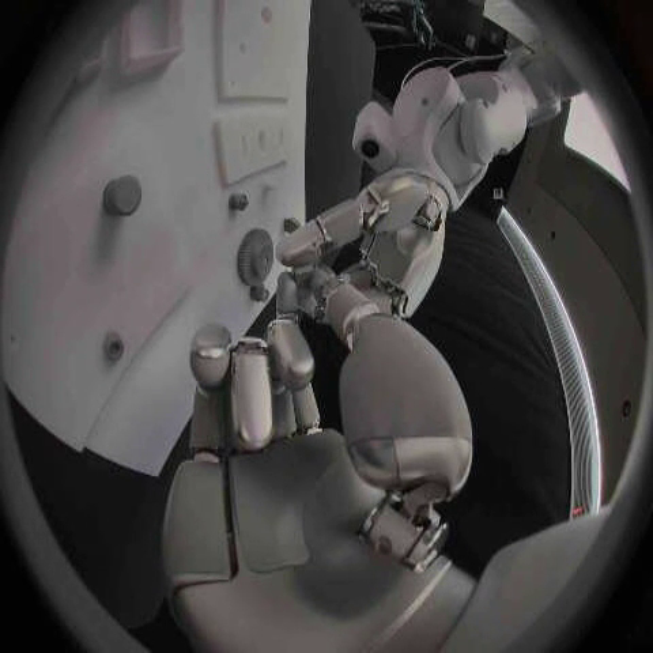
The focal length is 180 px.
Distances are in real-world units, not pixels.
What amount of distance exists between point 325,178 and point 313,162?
70 mm

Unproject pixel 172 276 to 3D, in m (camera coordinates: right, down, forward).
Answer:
(-0.122, -0.032, 0.120)

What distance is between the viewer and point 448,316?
812 mm

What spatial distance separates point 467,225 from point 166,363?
2128 millimetres

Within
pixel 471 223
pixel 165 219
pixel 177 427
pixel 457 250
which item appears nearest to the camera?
pixel 165 219

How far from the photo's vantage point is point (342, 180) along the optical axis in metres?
0.43

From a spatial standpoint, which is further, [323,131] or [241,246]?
[323,131]

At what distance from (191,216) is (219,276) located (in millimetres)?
63

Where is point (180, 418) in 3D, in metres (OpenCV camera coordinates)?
(-0.161, 0.085, 0.163)

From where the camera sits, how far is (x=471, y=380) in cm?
63.6

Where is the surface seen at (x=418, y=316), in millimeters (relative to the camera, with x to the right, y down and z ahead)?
(468, -34, 811)

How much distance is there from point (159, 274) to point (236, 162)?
4.15 inches

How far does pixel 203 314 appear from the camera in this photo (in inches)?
6.62

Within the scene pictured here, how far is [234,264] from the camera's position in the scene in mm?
192

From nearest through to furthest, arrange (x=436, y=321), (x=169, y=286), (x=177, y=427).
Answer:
(x=169, y=286) → (x=177, y=427) → (x=436, y=321)

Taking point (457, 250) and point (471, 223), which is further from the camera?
point (471, 223)

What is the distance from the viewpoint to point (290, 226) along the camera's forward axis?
25.5cm

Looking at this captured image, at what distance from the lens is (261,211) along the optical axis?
20.4 centimetres

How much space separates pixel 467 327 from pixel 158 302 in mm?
1110

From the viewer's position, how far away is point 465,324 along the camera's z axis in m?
0.78

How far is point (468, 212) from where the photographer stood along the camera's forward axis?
4.898ft

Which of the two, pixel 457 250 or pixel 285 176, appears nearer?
pixel 285 176

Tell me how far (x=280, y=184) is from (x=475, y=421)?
88.7 centimetres
